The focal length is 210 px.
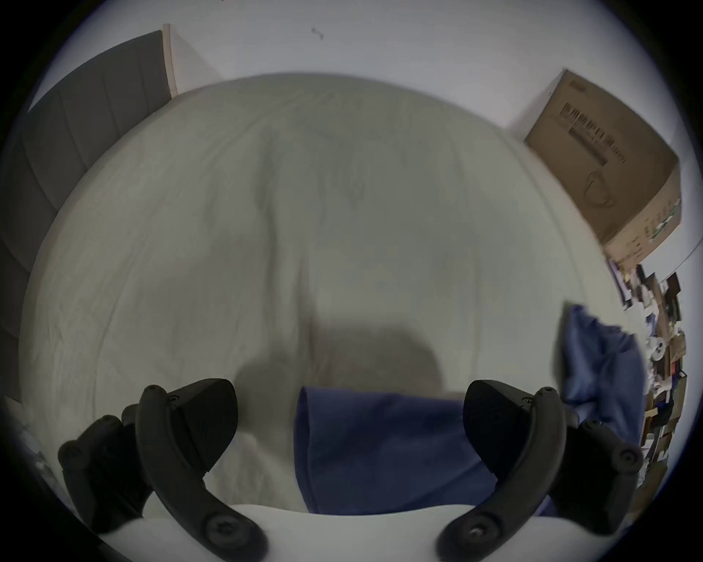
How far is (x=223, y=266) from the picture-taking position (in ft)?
0.351

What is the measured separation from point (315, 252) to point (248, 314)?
0.052 m

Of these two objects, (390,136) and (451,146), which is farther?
(451,146)

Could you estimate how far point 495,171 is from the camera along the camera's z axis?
23.8 cm

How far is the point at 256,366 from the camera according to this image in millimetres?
86

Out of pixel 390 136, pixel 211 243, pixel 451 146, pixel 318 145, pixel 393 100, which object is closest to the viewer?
pixel 211 243

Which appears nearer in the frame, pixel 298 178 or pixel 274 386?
pixel 274 386

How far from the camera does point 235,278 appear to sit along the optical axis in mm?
105

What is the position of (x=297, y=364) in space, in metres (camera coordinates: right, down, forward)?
(-0.025, 0.039, 0.090)

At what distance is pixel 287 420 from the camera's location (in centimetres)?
7.7

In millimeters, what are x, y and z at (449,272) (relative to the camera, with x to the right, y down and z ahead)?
(65, -6, 129)

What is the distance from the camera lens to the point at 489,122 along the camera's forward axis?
507 millimetres

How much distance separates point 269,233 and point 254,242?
1.1cm

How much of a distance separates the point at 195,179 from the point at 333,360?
19.2 cm

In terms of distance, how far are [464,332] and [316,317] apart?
86 mm

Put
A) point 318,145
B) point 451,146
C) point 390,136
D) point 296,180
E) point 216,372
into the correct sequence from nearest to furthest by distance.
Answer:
point 216,372, point 296,180, point 318,145, point 390,136, point 451,146

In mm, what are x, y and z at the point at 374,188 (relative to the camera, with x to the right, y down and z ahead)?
(18, -76, 157)

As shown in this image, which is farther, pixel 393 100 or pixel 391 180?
pixel 393 100

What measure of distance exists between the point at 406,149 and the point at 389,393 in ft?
0.793

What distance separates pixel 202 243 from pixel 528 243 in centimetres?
29.3

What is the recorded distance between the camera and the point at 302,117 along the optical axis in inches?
8.55

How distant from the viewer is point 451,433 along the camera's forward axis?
0.247 ft

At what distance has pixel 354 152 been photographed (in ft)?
0.598
